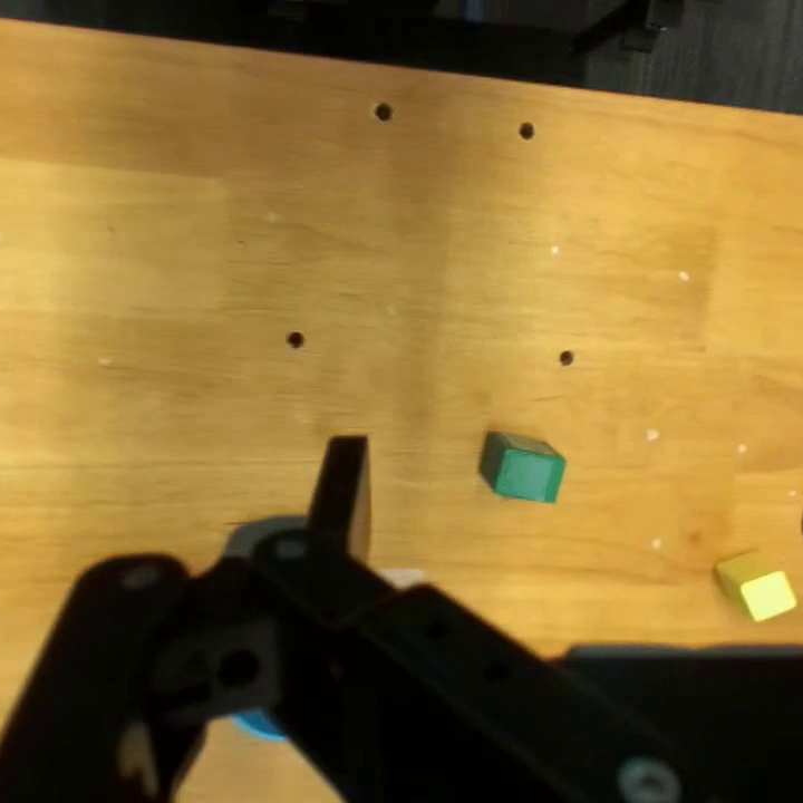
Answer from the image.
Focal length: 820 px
So how far away from us is the yellow cube in this picture in millimeters? Roughly 521 millimetres
How wide is the yellow cube, so I know how far to open the claw in millimeters? Roughly 38 millimetres
